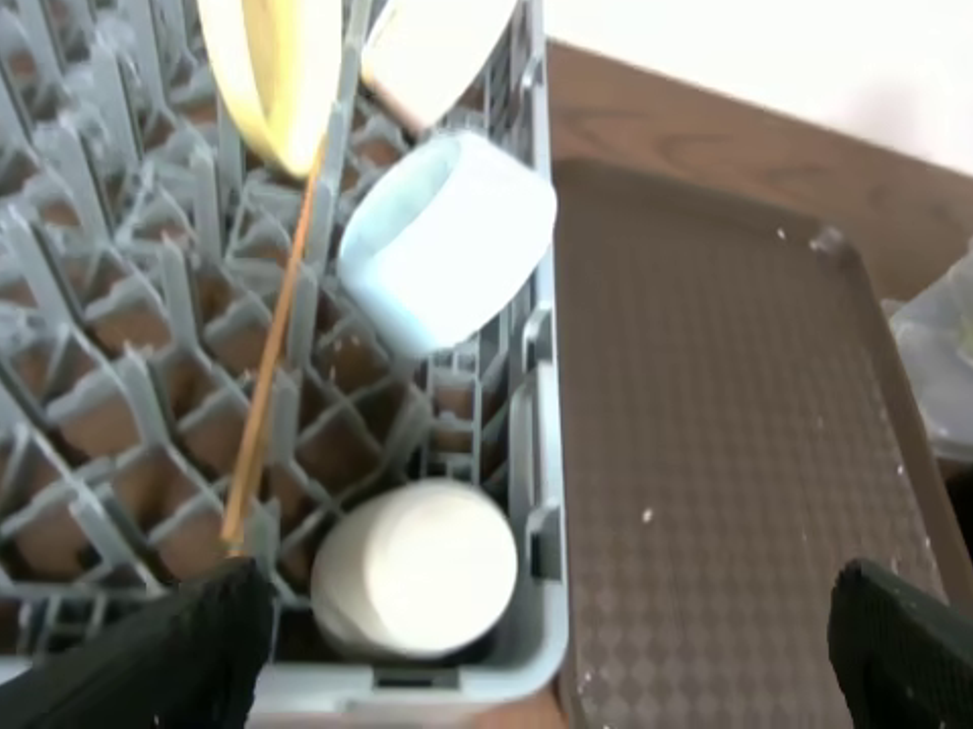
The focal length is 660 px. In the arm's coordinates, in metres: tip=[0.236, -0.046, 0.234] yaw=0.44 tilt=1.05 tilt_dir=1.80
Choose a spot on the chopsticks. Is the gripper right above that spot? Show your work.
Chopsticks: pixel (277, 346)
Going straight down, the gripper lands at: (373, 694)
Gap right in the picture ~ -0.060 m
Gap up in the picture ~ 0.154 m
Picture right, in the arm's axes = (cos(yaw), sin(yaw)) = (cos(0.44), sin(0.44)) = (0.905, 0.426)
Picture up, in the arm's axes = (-sin(yaw), cos(yaw)) = (-0.426, 0.905)
Move = gap right * picture right + gap up * picture up = -0.060 * (0.905, 0.426) + 0.154 * (-0.426, 0.905) = (-0.120, 0.114) m
New position = tip + move = (0.236, -0.046) + (-0.120, 0.114) = (0.116, 0.068) m
Distance to move = sqrt((-0.120)**2 + 0.114**2) = 0.166 m
Lined up (within 0.02 m)? 0.166 >= 0.02, so no
